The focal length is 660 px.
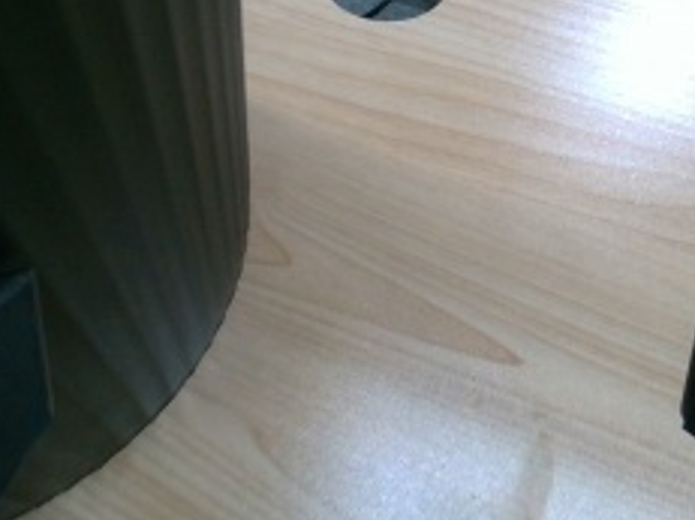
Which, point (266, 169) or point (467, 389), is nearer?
point (467, 389)

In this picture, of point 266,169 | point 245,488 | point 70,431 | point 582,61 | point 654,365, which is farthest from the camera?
point 582,61

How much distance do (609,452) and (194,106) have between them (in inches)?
5.30

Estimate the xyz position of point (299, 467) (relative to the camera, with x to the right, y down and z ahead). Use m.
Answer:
(-0.013, 0.053, 0.168)

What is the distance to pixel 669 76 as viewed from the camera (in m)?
0.24

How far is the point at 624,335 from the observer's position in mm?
190

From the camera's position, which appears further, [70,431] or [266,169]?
[266,169]

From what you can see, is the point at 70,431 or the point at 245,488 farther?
the point at 245,488

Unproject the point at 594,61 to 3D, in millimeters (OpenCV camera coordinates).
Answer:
(89, -72, 243)

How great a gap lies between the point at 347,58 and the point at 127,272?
0.15m

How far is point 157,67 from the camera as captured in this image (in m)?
0.10

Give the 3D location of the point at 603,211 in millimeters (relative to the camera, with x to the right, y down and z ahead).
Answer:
(80, -15, 210)

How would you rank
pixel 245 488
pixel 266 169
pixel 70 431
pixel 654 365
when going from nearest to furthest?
pixel 70 431 → pixel 245 488 → pixel 654 365 → pixel 266 169

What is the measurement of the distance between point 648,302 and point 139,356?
0.14 m

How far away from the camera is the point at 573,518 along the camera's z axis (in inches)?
6.50

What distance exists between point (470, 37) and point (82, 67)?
194mm

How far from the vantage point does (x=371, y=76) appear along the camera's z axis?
0.24 m

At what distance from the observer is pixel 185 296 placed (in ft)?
0.50

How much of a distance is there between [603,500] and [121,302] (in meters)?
0.13

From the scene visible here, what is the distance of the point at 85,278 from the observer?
10.4 cm

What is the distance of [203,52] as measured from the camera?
0.11 metres

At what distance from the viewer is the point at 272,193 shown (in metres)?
0.21

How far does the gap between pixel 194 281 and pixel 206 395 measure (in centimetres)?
3.8
